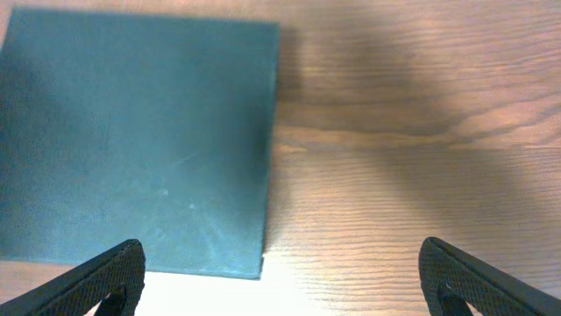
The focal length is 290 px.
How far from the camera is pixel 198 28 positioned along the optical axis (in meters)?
0.208

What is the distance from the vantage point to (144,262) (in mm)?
98

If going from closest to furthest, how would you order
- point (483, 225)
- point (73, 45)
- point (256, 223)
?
point (256, 223)
point (73, 45)
point (483, 225)

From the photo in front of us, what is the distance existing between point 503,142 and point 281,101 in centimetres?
22.7

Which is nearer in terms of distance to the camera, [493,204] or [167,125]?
[167,125]

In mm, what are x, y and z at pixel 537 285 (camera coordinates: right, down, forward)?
(239, 118, 259)

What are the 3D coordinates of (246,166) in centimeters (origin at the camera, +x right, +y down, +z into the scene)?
(-2.1, 0.6, 18.9)

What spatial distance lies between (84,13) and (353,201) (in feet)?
0.892

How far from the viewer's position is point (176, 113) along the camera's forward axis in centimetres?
19.6

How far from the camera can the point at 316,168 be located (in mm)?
277

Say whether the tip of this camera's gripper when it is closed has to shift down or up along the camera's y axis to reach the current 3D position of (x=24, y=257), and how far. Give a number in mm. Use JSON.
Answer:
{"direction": "down", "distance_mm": 29}

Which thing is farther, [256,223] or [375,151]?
[375,151]

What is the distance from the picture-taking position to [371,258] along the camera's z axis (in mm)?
263

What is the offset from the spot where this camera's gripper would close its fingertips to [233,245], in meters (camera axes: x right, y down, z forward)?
(-0.028, 0.021, 0.085)

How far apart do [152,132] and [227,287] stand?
15.5cm

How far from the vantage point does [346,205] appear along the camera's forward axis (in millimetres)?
271

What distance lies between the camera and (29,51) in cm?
20.5

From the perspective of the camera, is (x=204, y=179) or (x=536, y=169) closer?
(x=204, y=179)

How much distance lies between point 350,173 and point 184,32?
0.188m

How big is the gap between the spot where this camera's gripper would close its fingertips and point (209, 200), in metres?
0.101

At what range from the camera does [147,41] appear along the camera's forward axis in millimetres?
206

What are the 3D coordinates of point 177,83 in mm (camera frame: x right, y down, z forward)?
(-71, -51, 200)

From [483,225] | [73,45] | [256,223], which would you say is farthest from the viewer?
[483,225]

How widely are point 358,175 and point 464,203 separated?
0.345 ft

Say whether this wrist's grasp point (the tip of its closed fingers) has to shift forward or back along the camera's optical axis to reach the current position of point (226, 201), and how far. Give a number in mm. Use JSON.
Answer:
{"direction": "forward", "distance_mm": 91}

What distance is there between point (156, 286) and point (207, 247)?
11.9 cm

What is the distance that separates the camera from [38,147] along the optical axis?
192 millimetres
